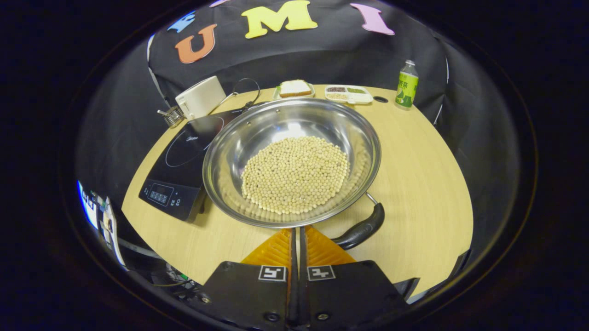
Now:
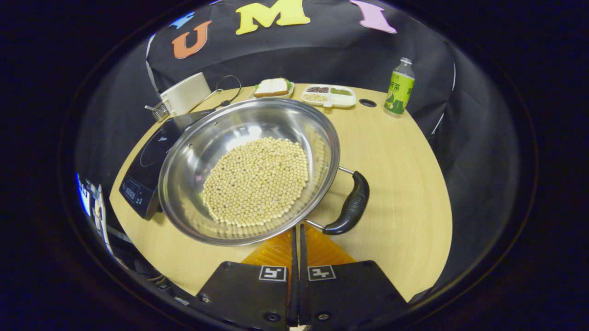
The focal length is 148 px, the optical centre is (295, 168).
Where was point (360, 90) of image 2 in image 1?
[371, 88]
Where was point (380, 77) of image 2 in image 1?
[384, 75]
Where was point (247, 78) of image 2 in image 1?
[263, 81]
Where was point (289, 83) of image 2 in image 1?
[308, 84]
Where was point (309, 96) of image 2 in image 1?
[331, 95]
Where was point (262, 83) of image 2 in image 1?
[283, 85]
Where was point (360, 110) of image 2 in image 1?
[376, 105]
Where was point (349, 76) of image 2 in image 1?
[356, 76]
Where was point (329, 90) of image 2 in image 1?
[346, 89]
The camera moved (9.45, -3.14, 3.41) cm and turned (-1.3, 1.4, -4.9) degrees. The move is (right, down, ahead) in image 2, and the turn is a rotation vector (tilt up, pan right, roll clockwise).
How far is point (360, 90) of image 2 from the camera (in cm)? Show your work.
Match in image 1: (371, 88)
Lens distortion: too large to triangulate
Depth by eye ≈ 44.8 cm
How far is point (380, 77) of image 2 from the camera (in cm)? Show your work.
Match in image 1: (384, 75)
Lens distortion: too large to triangulate
Depth by eye ≈ 47.2 cm
